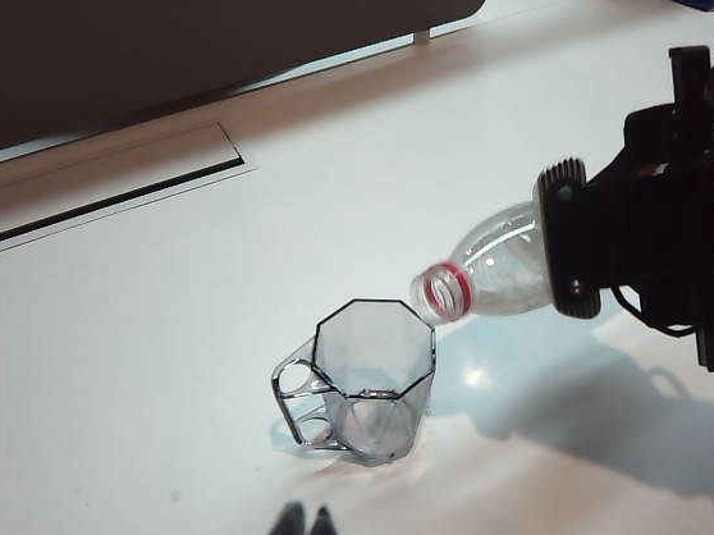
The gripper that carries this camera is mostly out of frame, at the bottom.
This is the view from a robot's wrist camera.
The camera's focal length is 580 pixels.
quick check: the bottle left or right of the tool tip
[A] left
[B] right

B

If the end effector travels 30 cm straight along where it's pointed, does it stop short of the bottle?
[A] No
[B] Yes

A

